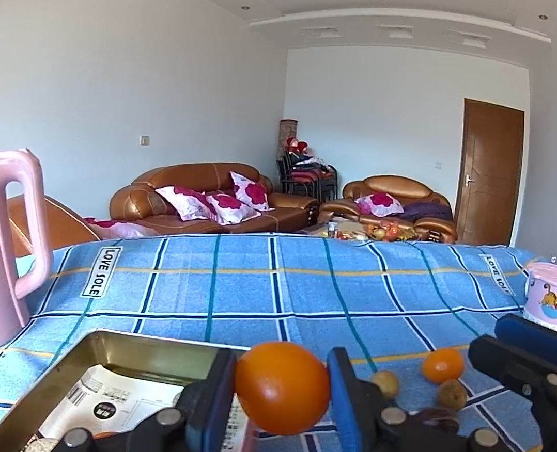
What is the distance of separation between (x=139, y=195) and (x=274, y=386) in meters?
2.469

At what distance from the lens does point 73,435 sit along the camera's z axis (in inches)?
2.17

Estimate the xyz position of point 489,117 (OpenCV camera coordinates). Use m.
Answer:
(2.785, -1.594, 3.399)

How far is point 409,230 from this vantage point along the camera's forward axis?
238.0 cm

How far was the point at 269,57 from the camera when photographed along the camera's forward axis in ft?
13.410

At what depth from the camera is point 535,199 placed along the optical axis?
3.006m

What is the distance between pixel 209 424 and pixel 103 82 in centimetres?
275.9

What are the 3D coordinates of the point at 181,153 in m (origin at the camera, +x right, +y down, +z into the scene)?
(-0.964, -0.748, 3.014)

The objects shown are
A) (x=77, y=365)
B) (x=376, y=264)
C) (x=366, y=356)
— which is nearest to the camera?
(x=77, y=365)

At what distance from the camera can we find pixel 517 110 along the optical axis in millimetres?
3176

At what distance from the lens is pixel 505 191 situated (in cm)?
346.6

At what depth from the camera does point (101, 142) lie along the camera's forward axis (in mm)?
2203

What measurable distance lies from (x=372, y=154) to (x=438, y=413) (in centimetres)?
431.2

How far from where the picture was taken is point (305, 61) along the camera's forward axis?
14.380 ft

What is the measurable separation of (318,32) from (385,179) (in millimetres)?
2246

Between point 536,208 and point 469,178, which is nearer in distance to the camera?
point 536,208

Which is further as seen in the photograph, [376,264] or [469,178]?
[469,178]

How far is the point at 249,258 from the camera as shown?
1.380ft

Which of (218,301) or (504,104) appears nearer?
(218,301)

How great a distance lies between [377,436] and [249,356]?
58 millimetres

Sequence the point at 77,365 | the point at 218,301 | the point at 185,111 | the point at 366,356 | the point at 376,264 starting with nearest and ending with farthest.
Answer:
the point at 77,365 < the point at 366,356 < the point at 218,301 < the point at 376,264 < the point at 185,111

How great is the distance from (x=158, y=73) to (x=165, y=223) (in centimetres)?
153.6

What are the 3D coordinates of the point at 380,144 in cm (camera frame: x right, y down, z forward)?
(137.5, -116.0, 410.4)
